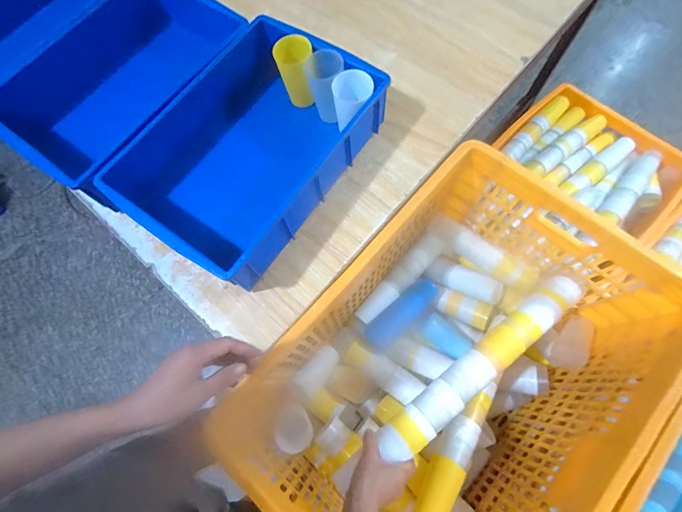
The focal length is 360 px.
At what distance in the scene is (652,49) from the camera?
5.872 feet

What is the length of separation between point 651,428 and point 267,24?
0.825 metres

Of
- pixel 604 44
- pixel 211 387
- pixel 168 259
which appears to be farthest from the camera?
pixel 604 44

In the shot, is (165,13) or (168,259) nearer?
(168,259)

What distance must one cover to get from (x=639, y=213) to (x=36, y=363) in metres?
2.126

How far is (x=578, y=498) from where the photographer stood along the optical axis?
48.1cm

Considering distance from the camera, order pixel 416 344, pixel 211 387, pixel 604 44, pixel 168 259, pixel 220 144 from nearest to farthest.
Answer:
1. pixel 211 387
2. pixel 168 259
3. pixel 220 144
4. pixel 416 344
5. pixel 604 44

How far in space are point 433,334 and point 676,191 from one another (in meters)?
0.877

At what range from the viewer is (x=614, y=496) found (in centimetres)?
45.0

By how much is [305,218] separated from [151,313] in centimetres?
104.6

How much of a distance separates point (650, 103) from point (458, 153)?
161.9 cm

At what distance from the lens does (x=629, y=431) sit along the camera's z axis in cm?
48.9

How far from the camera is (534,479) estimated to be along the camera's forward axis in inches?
23.06

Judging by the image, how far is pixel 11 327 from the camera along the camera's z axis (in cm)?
138.4

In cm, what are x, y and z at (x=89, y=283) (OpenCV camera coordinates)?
(-99.8, 10.7, 140.2)

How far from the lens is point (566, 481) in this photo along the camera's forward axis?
20.70 inches

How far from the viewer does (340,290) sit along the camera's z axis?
1.815 feet

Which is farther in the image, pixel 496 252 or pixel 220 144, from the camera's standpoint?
pixel 496 252

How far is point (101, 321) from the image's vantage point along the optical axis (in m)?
1.342

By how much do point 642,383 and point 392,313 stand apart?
43.8 centimetres

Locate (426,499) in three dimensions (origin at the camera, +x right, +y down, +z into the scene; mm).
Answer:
(144, 410, 598)

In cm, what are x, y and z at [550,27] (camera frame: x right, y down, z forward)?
(43.5, -47.4, 73.9)

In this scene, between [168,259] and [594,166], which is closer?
[168,259]
